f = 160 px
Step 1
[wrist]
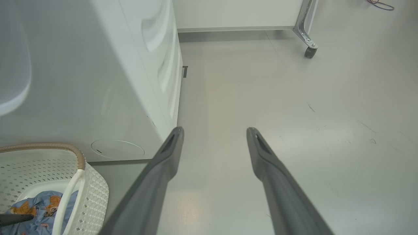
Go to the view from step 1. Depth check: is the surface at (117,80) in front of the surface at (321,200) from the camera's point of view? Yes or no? Yes.
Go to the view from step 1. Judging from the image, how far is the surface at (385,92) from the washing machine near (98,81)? 89.4 cm.
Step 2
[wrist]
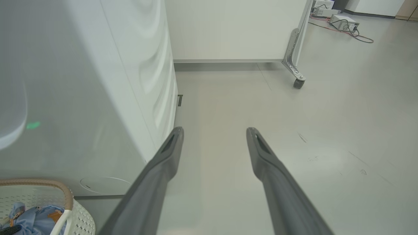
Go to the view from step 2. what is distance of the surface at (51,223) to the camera 32.5 cm.
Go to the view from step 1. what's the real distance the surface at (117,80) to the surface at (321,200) 47.6 cm.
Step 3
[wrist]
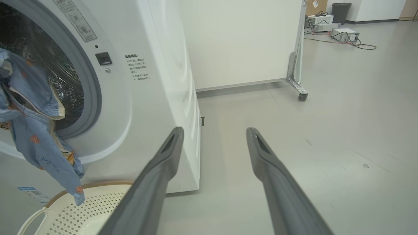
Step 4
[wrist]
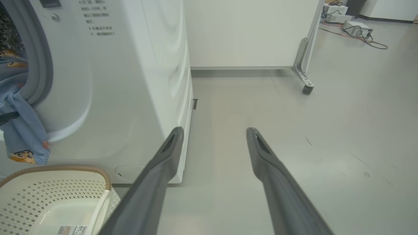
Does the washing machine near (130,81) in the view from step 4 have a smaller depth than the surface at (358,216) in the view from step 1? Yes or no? Yes.
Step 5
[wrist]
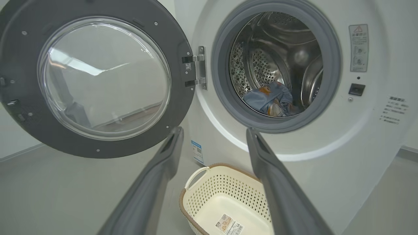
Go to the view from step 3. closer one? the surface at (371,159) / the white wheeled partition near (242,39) The surface at (371,159).
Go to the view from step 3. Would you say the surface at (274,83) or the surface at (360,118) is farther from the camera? The surface at (274,83).
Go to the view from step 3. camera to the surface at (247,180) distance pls 55.5 cm.
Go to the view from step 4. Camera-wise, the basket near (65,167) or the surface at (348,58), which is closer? The basket near (65,167).
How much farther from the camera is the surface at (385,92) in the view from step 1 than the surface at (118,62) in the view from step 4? 37.4 cm.
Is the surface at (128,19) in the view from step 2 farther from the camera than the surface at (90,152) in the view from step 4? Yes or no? No.
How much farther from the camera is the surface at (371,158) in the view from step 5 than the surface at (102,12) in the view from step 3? 8.0 cm.
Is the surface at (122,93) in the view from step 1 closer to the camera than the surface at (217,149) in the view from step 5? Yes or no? Yes.
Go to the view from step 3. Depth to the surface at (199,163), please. 58.4 cm.
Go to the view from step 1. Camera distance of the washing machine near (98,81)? 20.1 cm.
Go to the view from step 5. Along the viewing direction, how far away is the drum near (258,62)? 73.8 cm.
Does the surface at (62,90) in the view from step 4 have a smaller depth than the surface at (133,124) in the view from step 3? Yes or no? Yes.
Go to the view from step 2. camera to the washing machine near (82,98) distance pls 17.5 cm.
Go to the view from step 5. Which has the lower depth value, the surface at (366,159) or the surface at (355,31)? The surface at (355,31).
